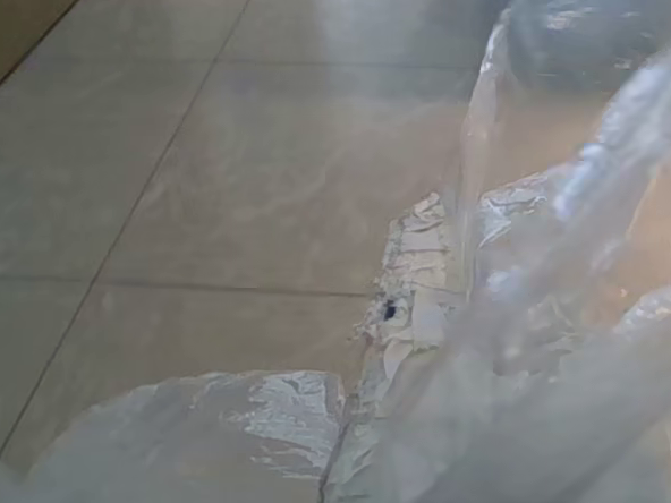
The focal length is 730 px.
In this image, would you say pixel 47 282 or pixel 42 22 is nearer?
pixel 47 282

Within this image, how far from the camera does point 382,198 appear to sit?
45.31 inches

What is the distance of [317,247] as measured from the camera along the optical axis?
108.4 centimetres

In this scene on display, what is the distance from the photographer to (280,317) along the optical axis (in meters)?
0.99

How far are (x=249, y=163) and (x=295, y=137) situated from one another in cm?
9.8

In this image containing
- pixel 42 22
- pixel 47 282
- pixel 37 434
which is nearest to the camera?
pixel 37 434

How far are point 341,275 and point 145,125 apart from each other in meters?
0.54

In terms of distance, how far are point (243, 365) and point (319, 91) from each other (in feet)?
2.14

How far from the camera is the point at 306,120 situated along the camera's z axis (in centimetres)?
133.2

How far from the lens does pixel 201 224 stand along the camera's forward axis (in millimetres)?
1146

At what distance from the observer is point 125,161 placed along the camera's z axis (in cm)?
128.6

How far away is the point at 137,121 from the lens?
1374mm

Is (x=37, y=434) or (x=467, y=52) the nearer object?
(x=37, y=434)

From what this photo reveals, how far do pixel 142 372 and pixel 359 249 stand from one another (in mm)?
341

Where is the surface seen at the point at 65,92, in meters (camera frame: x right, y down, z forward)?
(-0.517, -0.305, 1.470)

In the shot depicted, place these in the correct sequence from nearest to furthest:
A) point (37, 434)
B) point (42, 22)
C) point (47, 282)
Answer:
1. point (37, 434)
2. point (47, 282)
3. point (42, 22)

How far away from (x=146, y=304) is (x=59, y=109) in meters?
0.57

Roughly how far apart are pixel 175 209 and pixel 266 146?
7.95 inches

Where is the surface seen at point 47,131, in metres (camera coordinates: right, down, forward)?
(-0.514, -0.214, 1.371)

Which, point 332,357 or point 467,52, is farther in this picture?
point 467,52

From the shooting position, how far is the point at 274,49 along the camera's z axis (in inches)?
60.45

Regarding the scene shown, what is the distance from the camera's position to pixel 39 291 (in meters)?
1.07

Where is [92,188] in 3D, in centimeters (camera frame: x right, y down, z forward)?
(-39.1, -10.1, 123.3)
